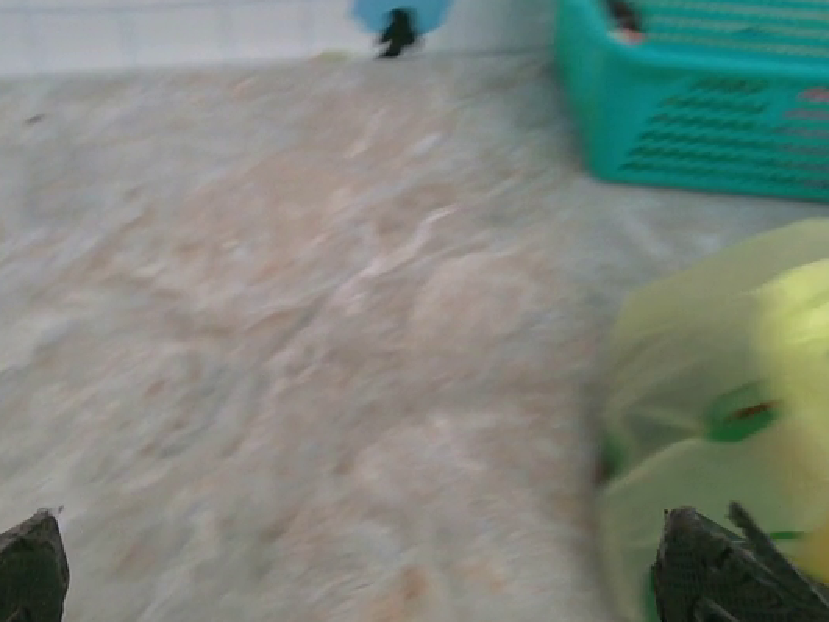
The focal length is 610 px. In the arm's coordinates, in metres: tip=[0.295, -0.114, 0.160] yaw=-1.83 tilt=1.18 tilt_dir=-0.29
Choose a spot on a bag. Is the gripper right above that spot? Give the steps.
Bag: at (739, 380)
Where the gripper would land: below the picture
Offset right in the picture ≈ 0.135 m
Offset up in the picture ≈ 0.084 m
Picture right, in the arm's axes = (cos(yaw), sin(yaw)) = (cos(-1.83), sin(-1.83)) = (-0.256, -0.967)
Picture up, in the arm's axes = (-sin(yaw), cos(yaw)) = (0.967, -0.256)
Move = offset right · picture right + offset up · picture up = 0.135 · (-0.256, -0.967) + 0.084 · (0.967, -0.256) = (0.047, -0.152) m
New position = tip + move = (0.295, -0.114) + (0.047, -0.152) = (0.342, -0.266) m
Length of the move = √(0.047² + (-0.152)²) = 0.159 m
Lined up (within 0.02 m)? 0.159 ≥ 0.02, so no
